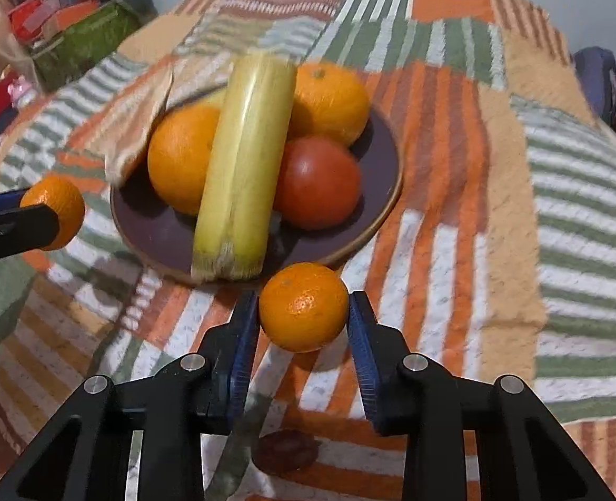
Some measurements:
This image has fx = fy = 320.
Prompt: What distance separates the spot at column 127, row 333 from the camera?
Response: 15.4 cm from the camera.

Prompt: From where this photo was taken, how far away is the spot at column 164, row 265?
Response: About 15.6 cm.

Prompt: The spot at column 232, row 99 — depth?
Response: About 13.6 cm from the camera.

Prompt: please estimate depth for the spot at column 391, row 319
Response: It's roughly 15.0 cm from the lens.

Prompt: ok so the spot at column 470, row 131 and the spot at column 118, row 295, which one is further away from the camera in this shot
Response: The spot at column 470, row 131 is further away.

